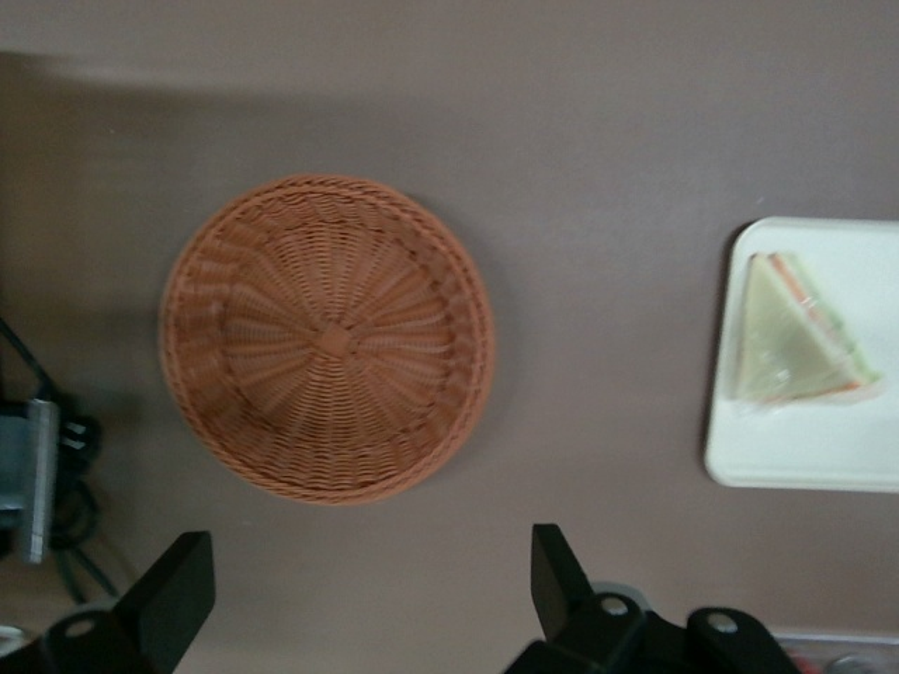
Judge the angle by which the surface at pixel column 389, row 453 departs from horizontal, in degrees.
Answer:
46
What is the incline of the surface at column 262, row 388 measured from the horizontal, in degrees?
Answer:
2
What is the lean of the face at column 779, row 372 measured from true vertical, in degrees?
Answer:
90
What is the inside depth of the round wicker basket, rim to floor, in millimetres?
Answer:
46
